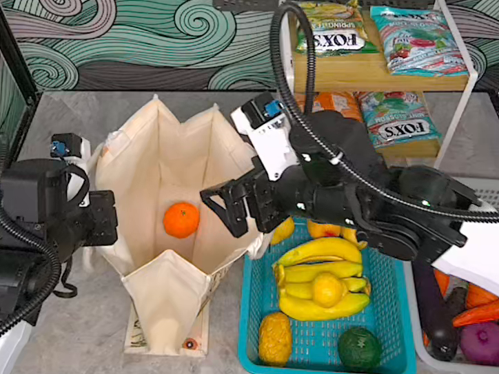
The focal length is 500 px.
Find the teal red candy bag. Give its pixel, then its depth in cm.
(420, 43), 79.0 cm
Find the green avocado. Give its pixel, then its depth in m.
(359, 349), 0.792 m
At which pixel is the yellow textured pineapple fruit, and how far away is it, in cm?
(275, 335), 81.2 cm
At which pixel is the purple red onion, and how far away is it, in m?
(489, 344), 0.790 m
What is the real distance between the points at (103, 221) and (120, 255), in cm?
8.6
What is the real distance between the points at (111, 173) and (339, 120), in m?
0.444
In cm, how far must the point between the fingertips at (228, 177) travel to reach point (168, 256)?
13.2
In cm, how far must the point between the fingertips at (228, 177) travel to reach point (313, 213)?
15.8
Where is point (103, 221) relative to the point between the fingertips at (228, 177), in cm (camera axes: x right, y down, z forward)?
-15.8, 5.5, -1.2
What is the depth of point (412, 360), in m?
0.737
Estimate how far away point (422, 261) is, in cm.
46.1
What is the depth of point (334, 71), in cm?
80.3
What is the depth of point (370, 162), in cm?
46.9
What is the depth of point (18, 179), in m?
0.506
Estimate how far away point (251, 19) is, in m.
1.109
